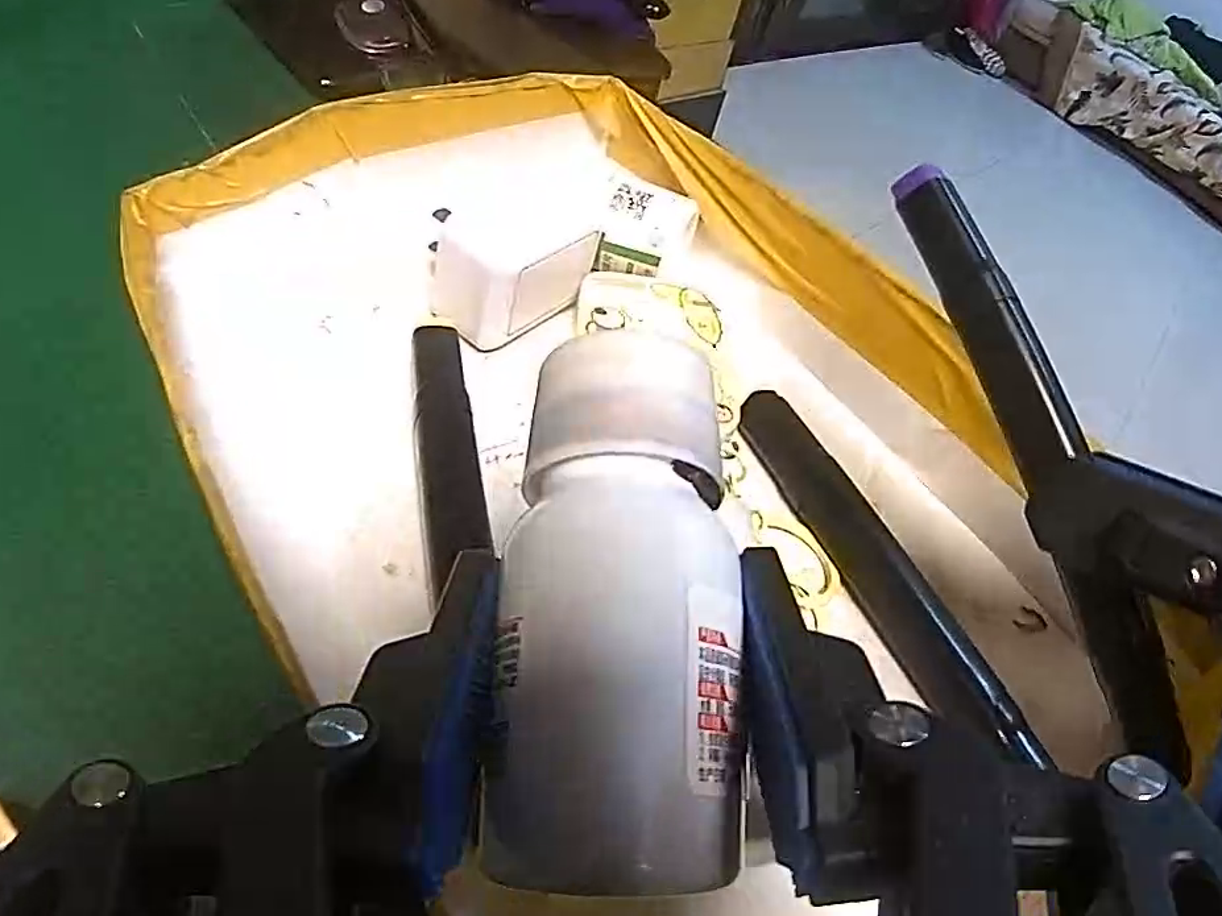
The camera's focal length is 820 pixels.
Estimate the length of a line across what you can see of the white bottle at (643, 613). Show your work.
Actual size: about 3.0 cm
Edges: (500, 608), (739, 618)
Size in the image = sqrt((739 - 500)^2 + (618 - 608)^2) = 239 px
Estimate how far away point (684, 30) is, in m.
1.626
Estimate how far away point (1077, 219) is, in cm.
247.6
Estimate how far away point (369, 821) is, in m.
0.066
